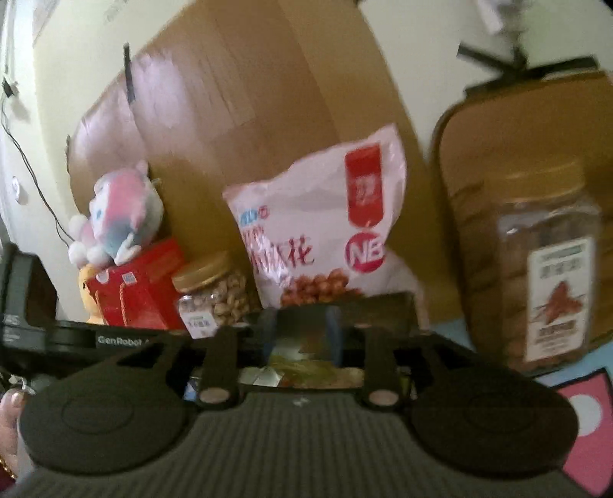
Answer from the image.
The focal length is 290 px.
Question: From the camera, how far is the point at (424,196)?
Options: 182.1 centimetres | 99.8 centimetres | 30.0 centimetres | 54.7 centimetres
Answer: 30.0 centimetres

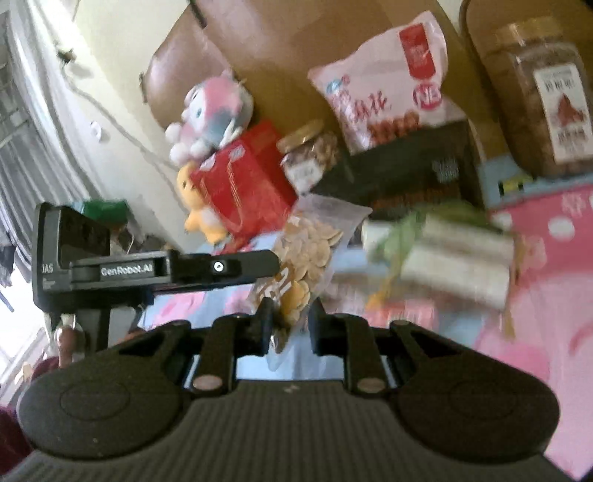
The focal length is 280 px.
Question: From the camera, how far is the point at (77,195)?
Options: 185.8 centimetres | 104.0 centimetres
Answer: 104.0 centimetres

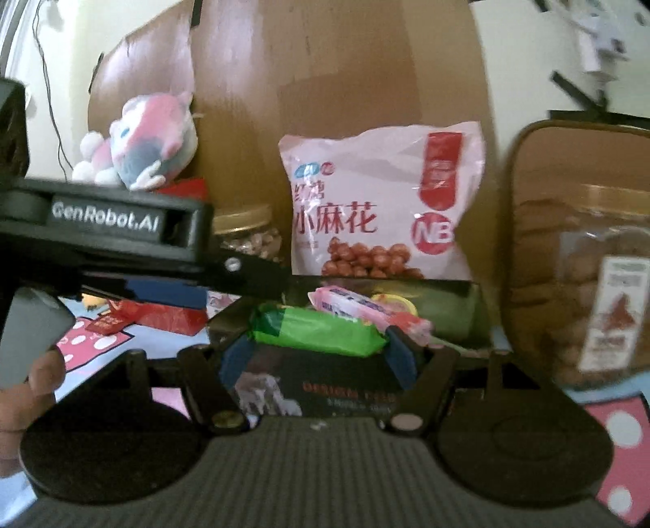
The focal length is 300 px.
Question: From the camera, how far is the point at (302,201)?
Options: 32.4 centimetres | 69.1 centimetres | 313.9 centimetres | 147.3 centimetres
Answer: 32.4 centimetres

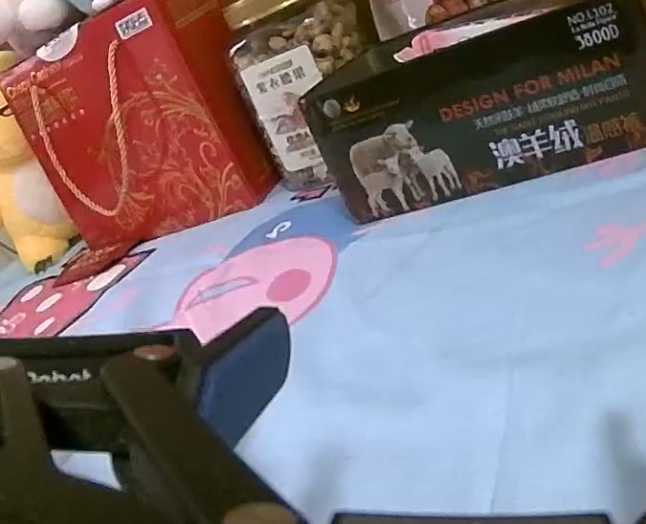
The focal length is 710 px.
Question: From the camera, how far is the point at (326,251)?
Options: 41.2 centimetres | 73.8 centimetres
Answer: 41.2 centimetres

